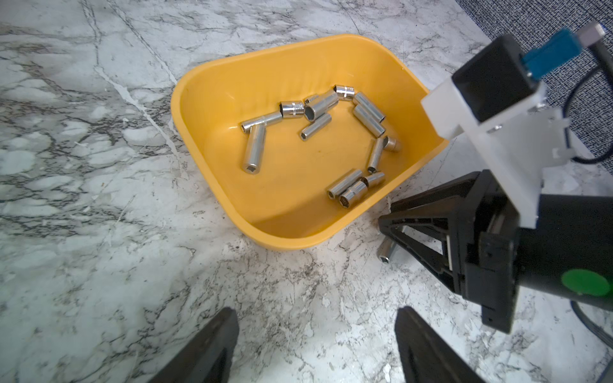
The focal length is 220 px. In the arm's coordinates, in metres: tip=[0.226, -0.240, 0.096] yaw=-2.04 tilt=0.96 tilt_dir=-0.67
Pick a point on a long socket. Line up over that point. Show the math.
Long socket: at (322, 121)
Spot straight below the gripper: (284, 313)
Gap right in the picture ≈ 0.031 m
Gap up in the picture ≈ 0.178 m
Picture right, in the arm's axes = (cos(yaw), sin(yaw)) = (cos(-2.04), sin(-2.04)) = (-0.452, -0.892)
Picture up, in the arm's axes = (-sin(yaw), cos(yaw)) = (0.892, -0.452)
Move = gap right · picture right + gap up · picture up = 0.031 · (-0.452, -0.892) + 0.178 · (0.892, -0.452) = (0.145, -0.108) m
Target = tip + move = (0.226, -0.240) + (0.145, -0.108) = (0.371, -0.348) m
Length of the move = √(0.145² + (-0.108)²) = 0.181 m
Lined up before moving (within 0.02 m)? 0.181 ≥ 0.02, so no
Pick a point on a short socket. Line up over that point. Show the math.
Short socket: at (290, 108)
Spot straight below the gripper: (284, 313)
Gap right in the picture ≈ -0.006 m, ignoring height (the point only appears right of the landing spot because of the viewpoint)
Gap up in the picture ≈ 0.184 m
Picture right, in the arm's axes = (cos(yaw), sin(yaw)) = (cos(-2.04), sin(-2.04)) = (-0.452, -0.892)
Picture up, in the arm's axes = (-sin(yaw), cos(yaw)) = (0.892, -0.452)
Move = gap right · picture right + gap up · picture up = -0.006 · (-0.452, -0.892) + 0.184 · (0.892, -0.452) = (0.167, -0.078) m
Target = tip + move = (0.226, -0.240) + (0.167, -0.078) = (0.393, -0.318) m
Length of the move = √(0.167² + (-0.078)²) = 0.184 m
Lined up before moving (within 0.02 m)? 0.184 ≥ 0.02, so no
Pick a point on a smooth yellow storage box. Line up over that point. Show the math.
Smooth yellow storage box: at (277, 204)
Spot straight below the gripper: (284, 313)
Gap right in the picture ≈ -0.010 m
Gap up in the picture ≈ 0.084 m
Picture right, in the arm's axes = (cos(yaw), sin(yaw)) = (cos(-2.04), sin(-2.04)) = (-0.452, -0.892)
Picture up, in the arm's axes = (-sin(yaw), cos(yaw)) = (0.892, -0.452)
Move = gap right · picture right + gap up · picture up = -0.010 · (-0.452, -0.892) + 0.084 · (0.892, -0.452) = (0.079, -0.029) m
Target = tip + move = (0.226, -0.240) + (0.079, -0.029) = (0.305, -0.269) m
Length of the move = √(0.079² + (-0.029)²) = 0.084 m
Lined up before moving (within 0.02 m)? 0.084 ≥ 0.02, so no
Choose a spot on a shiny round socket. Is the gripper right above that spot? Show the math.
Shiny round socket: at (392, 145)
Spot straight below the gripper: (284, 313)
Gap right in the picture ≈ 0.118 m
Gap up in the picture ≈ 0.165 m
Picture right, in the arm's axes = (cos(yaw), sin(yaw)) = (cos(-2.04), sin(-2.04)) = (-0.452, -0.892)
Picture up, in the arm's axes = (-sin(yaw), cos(yaw)) = (0.892, -0.452)
Move = gap right · picture right + gap up · picture up = 0.118 · (-0.452, -0.892) + 0.165 · (0.892, -0.452) = (0.094, -0.180) m
Target = tip + move = (0.226, -0.240) + (0.094, -0.180) = (0.320, -0.420) m
Length of the move = √(0.094² + (-0.180)²) = 0.203 m
Lined up (within 0.02 m)? 0.203 ≥ 0.02, so no
